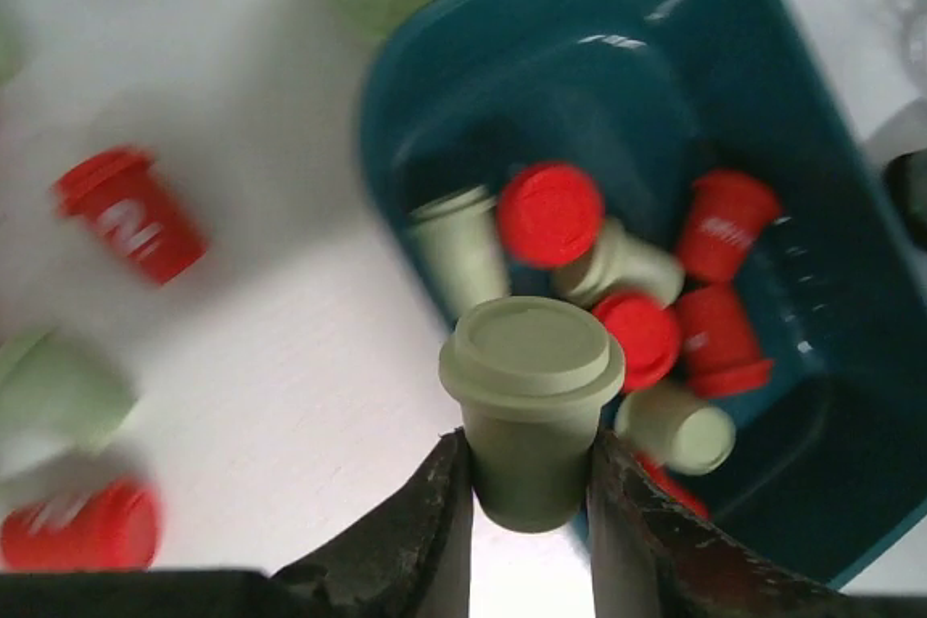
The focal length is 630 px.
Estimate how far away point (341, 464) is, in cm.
25.0
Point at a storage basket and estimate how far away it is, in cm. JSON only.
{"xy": [876, 348], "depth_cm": 26.5}
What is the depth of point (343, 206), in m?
0.248
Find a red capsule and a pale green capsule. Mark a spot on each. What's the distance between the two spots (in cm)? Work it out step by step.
Red capsule: pixel (135, 219), depth ≈ 20.8 cm
Pale green capsule: pixel (530, 372), depth ≈ 11.5 cm
Difference in the image plane ≈ 13.4 cm
Depth difference = 20.8 - 11.5 = 9.3 cm
Total distance = √(difference in the image plane² + depth difference²) = √(13.4² + 9.3²) = 16.3 cm
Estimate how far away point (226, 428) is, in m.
0.241
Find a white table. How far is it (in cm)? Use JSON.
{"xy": [296, 364], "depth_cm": 24.6}
